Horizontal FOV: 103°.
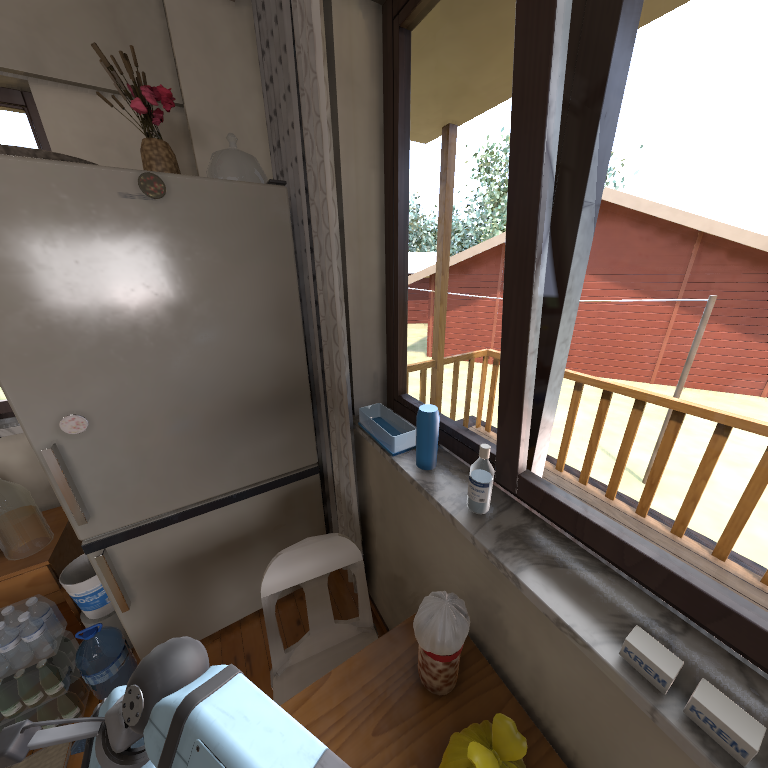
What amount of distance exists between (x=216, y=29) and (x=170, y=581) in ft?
7.57

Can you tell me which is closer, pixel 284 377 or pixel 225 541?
pixel 284 377

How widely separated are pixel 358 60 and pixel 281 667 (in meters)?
1.95

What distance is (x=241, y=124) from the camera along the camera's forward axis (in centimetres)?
137.3

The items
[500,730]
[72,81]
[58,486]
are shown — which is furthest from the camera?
[72,81]

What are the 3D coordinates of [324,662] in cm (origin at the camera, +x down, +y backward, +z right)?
(95.6, -103.3, -20.4)

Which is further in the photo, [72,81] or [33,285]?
[72,81]

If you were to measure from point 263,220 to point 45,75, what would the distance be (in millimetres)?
985

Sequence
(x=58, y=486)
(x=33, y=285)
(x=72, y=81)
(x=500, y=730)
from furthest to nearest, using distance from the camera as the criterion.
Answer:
(x=72, y=81)
(x=58, y=486)
(x=33, y=285)
(x=500, y=730)

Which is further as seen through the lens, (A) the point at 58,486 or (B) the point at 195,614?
(B) the point at 195,614

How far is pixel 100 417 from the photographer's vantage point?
98.4cm

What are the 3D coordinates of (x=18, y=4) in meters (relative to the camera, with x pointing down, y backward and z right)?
(-1.292, -1.024, -1.244)

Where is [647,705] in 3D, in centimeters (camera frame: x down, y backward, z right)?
(46.9, -43.9, 38.4)

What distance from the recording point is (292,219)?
126.5cm

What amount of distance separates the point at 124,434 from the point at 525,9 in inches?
56.46

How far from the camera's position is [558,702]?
62.4 cm

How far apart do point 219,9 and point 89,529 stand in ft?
6.83

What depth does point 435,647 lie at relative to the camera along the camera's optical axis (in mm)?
643

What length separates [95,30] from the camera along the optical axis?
1122 mm

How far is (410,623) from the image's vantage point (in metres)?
0.87

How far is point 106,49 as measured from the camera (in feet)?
3.77

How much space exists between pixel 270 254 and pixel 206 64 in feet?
3.09

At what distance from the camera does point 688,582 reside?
18.99 inches
